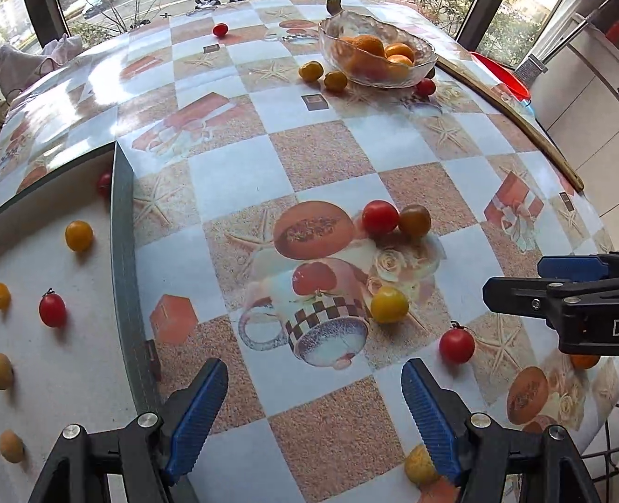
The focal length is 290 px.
In this image, the depth of the point at (279, 374) is roughly 0.150 m.
Depth comparison of the point at (292, 455) and the stem seen at (459, 326): the farther is the stem seen at (459, 326).
The point at (474, 369) lies at roughly 0.159 m from the camera.
Of the point at (224, 457) and the point at (287, 54), the one sitting further away is the point at (287, 54).
Comparing the point at (150, 190) and the point at (456, 142), the more distant object is the point at (456, 142).
The stem seen at (459, 326) and the point at (292, 455) sit about 0.127 m from each other.
